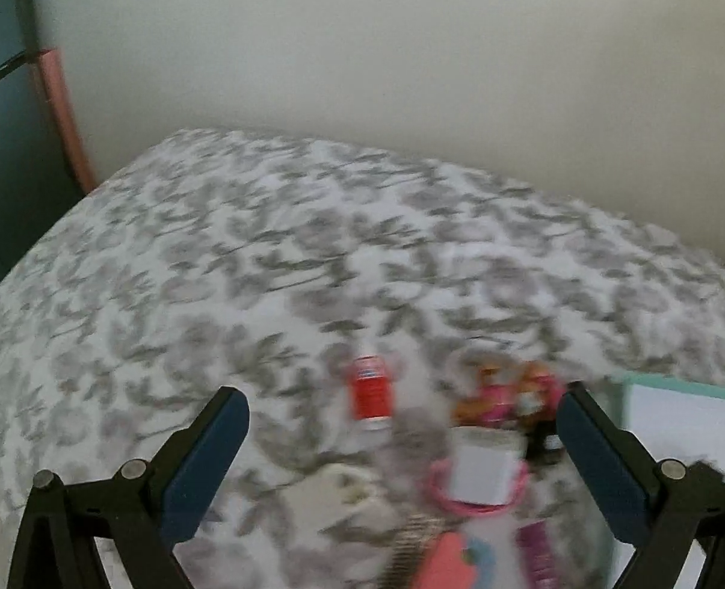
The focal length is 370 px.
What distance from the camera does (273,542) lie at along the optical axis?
201 mm

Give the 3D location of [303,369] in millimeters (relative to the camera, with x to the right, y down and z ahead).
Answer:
(-48, 59, 290)

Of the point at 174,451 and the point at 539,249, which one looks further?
the point at 539,249

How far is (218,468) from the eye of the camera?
0.288 ft

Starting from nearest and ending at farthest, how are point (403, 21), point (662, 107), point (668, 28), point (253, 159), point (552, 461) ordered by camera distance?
point (552, 461)
point (668, 28)
point (662, 107)
point (403, 21)
point (253, 159)

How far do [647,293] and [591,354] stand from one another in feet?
0.391

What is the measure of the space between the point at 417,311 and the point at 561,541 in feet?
0.722

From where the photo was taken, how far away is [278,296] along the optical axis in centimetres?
33.2

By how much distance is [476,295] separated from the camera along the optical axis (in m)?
0.321

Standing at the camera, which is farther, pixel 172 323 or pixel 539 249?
pixel 539 249

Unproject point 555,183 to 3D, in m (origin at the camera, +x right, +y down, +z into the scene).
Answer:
(0.266, -0.156, 0.450)

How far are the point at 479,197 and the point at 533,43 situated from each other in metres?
0.219

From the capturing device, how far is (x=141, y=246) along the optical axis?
41.9 centimetres

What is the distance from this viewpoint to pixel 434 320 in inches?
12.20

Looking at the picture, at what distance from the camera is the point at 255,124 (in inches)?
24.76

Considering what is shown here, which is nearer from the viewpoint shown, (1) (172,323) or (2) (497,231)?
(1) (172,323)

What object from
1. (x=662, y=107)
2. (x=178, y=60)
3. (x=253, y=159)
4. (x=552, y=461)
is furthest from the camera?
(x=178, y=60)

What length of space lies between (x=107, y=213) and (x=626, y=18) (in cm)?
78.7

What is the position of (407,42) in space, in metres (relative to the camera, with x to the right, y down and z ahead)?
(0.053, -0.346, 0.420)

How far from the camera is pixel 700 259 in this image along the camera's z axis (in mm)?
327

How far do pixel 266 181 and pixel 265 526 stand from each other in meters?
0.420

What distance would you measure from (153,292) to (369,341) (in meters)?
0.248

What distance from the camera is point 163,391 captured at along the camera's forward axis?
0.923 feet
